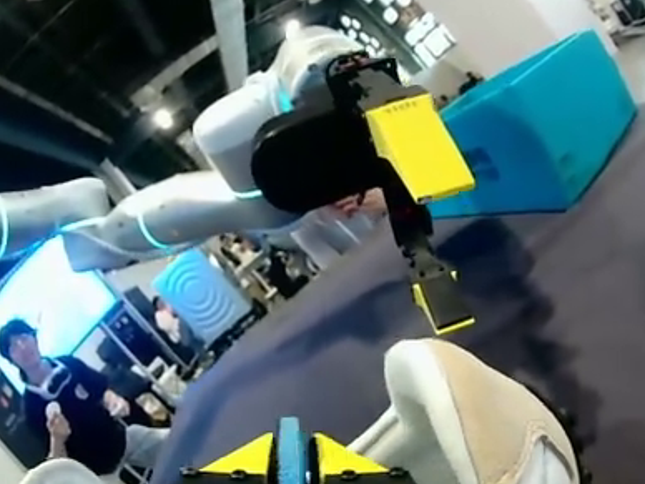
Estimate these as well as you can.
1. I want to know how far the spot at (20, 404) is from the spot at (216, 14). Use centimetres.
574.8
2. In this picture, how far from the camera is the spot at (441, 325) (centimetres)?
16.8
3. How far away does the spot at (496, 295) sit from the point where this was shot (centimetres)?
28.2
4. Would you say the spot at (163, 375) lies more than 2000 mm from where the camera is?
Yep
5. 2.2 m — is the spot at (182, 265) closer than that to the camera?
Nope
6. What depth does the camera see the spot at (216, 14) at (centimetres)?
462.3
